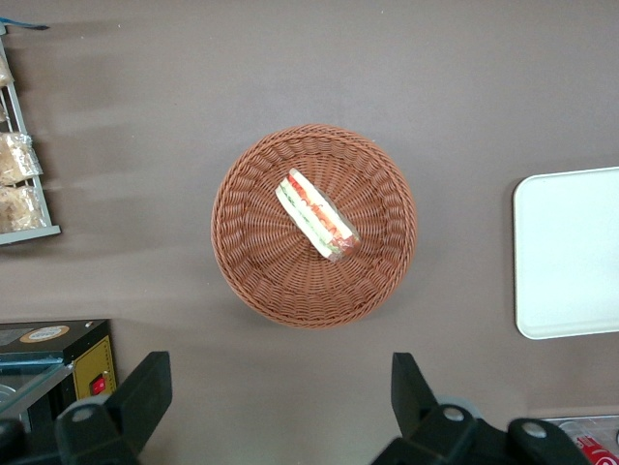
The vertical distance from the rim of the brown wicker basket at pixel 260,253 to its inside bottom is 4.7 cm.
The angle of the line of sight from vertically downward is 8°.
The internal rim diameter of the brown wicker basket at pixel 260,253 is 27.5 cm.
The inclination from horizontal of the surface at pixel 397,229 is 61°.
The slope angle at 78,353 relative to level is 88°.
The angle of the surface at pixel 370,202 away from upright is 88°.
